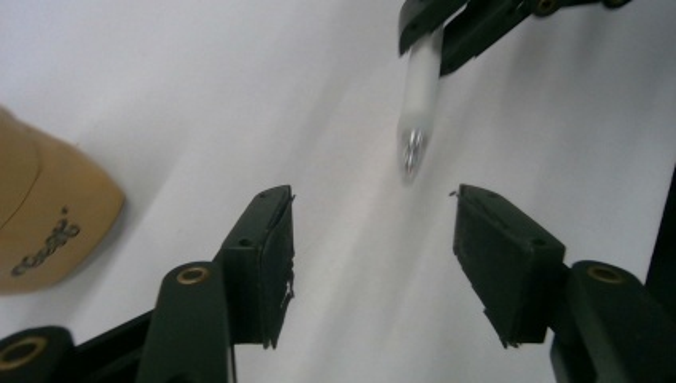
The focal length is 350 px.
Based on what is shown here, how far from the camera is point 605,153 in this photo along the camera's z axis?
0.640 feet

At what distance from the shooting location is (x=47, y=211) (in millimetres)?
154

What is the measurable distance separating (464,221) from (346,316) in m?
0.107

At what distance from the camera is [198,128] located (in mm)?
215

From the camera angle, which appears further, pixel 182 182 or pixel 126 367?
pixel 182 182

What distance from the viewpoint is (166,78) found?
0.226 m

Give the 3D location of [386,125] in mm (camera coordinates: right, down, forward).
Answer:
(29, -40, 208)

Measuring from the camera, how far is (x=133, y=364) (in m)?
0.062

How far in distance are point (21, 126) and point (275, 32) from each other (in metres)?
0.148

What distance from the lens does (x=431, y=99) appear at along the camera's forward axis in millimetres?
115

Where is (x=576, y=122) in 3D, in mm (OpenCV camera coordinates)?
(139, -41, 201)

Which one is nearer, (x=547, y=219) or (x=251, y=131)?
(x=547, y=219)

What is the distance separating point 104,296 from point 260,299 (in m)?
0.165

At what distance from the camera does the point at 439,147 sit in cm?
20.2

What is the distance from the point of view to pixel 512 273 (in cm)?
7.4

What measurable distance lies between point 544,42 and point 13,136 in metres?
0.283

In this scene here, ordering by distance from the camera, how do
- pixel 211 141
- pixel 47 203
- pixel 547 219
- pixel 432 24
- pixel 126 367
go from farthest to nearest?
1. pixel 211 141
2. pixel 547 219
3. pixel 47 203
4. pixel 432 24
5. pixel 126 367
